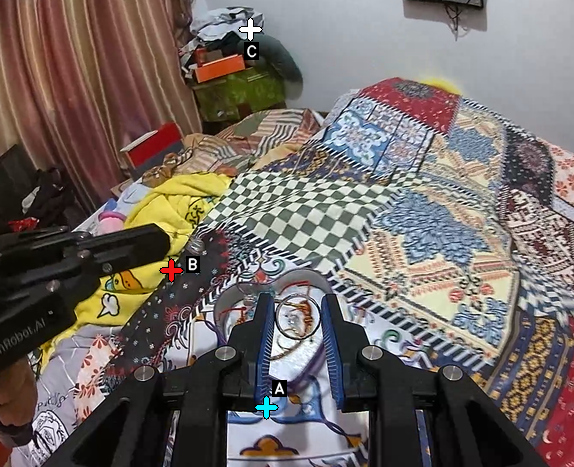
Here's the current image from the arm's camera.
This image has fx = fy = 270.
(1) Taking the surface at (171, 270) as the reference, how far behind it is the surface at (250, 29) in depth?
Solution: 84.6 cm
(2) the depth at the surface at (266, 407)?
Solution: 17.1 cm
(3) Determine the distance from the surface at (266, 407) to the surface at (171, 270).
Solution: 27.1 cm
